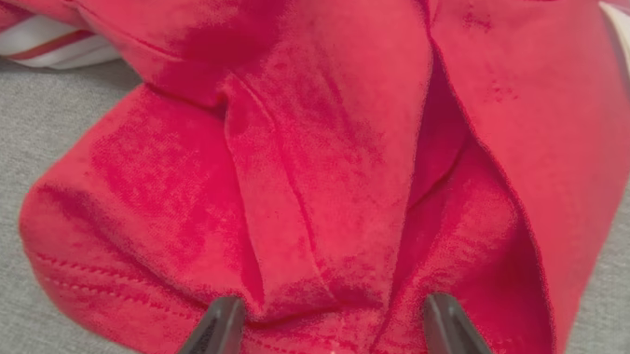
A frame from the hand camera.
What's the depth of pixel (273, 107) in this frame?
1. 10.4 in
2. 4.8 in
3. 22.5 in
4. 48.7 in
2

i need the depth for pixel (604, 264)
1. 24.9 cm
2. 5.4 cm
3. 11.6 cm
3

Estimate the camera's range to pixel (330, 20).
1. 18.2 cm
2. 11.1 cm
2

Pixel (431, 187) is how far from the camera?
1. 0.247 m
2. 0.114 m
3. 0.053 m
2

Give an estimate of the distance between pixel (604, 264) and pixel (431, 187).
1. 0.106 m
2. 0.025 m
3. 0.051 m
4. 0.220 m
3

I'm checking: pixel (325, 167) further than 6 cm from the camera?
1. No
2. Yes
2

